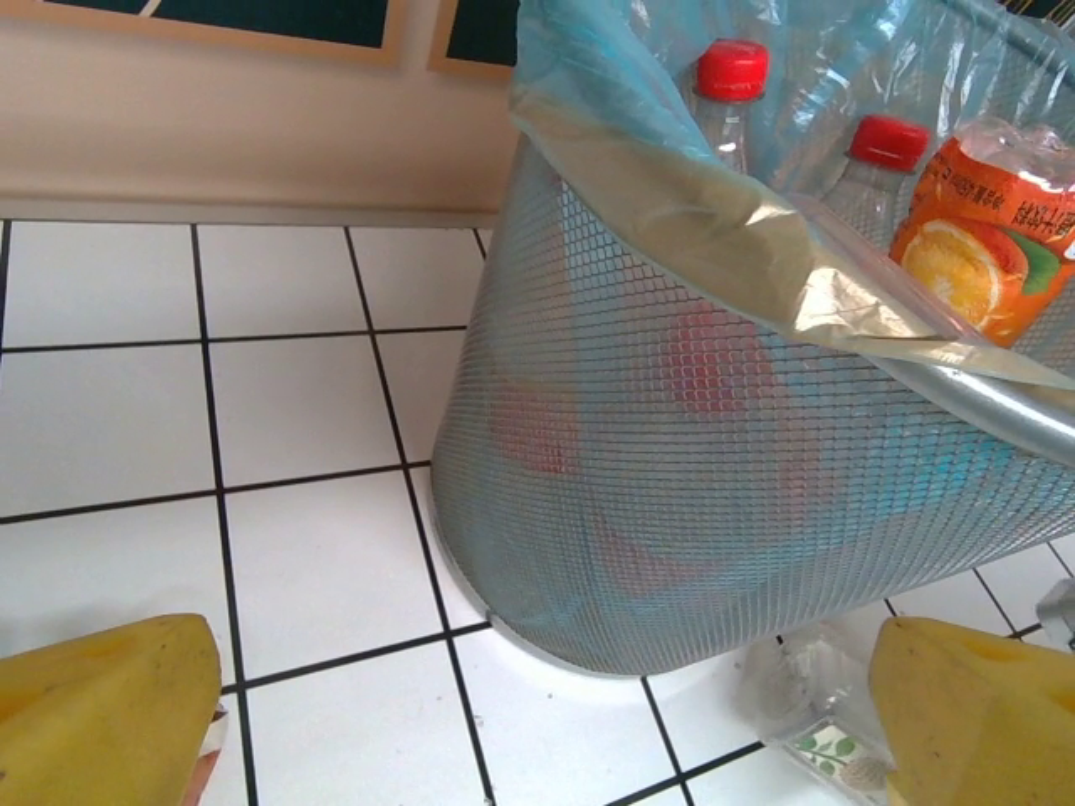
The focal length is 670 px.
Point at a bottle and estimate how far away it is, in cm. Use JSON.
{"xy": [733, 68], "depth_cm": 28.4}
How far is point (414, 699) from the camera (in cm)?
32.2
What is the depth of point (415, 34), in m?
0.422
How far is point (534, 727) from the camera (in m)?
0.332
